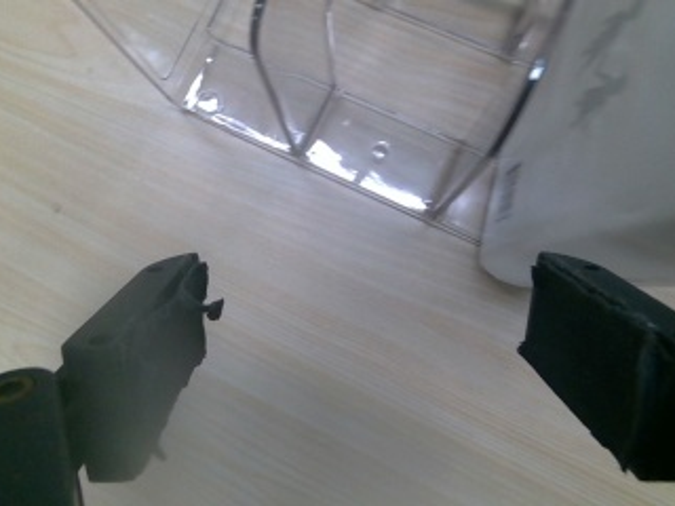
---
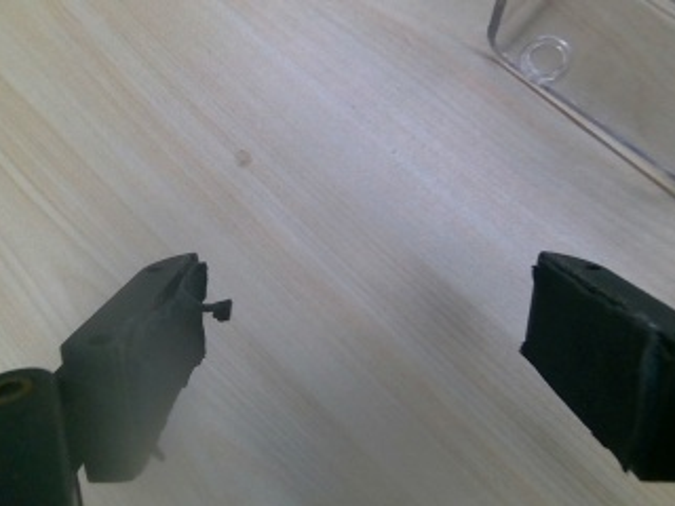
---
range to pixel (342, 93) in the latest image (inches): 6.4
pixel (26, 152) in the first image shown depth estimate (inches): 10.4
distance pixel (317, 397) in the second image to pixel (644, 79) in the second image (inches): 5.8
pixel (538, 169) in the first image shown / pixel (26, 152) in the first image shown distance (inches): 10.9
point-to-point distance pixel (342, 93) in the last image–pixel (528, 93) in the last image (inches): 2.4
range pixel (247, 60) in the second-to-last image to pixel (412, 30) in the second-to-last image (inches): 3.7
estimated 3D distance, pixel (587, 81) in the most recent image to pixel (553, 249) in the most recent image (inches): 2.2
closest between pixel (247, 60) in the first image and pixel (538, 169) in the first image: pixel (538, 169) in the first image
